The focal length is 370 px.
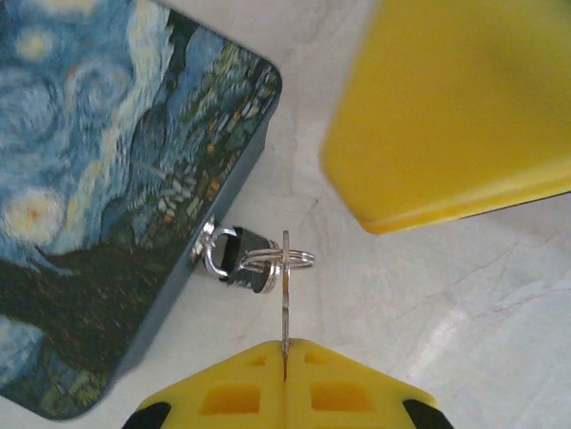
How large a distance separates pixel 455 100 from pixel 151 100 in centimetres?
14.9

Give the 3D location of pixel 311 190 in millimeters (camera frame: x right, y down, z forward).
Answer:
(17, -15, 244)

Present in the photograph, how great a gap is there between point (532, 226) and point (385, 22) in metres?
0.272

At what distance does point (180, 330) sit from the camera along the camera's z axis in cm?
21.4

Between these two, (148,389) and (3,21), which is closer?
(3,21)

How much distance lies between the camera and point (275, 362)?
0.077 metres

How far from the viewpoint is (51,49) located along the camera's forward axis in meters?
0.162

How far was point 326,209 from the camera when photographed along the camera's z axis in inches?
9.54

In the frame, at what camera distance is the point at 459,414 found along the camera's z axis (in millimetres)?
226

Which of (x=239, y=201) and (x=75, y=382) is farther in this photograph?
(x=239, y=201)

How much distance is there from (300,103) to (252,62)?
3.39 inches

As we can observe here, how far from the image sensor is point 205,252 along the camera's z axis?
0.183 metres

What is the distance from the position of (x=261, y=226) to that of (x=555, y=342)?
0.210 m

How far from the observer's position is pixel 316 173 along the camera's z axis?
24.7 cm

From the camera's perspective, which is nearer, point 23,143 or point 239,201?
point 23,143

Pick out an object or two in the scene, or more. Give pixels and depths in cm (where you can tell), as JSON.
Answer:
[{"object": "dark-blue tin", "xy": [99, 182], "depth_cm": 15.2}, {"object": "thin silvery key", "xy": [285, 310]}]

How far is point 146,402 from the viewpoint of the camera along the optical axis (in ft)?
0.206

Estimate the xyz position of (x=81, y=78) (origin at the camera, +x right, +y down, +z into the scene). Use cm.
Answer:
(-8.9, -5.9, 16.1)
